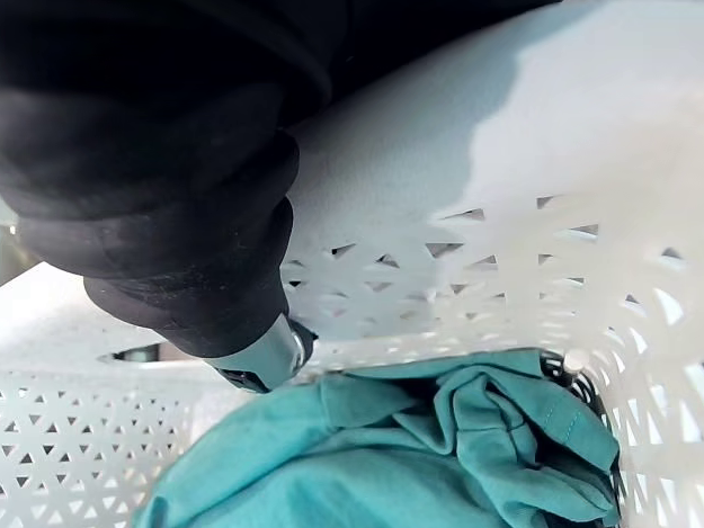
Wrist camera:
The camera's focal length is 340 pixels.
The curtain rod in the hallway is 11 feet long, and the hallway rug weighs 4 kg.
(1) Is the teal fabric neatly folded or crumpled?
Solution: The teal fabric is crumpled.
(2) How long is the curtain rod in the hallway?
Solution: The curtain rod in the hallway is 11 feet long.
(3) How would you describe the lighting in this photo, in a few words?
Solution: Bright, with some washed-out areas
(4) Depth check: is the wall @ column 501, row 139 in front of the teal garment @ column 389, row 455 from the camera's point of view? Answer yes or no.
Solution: yes
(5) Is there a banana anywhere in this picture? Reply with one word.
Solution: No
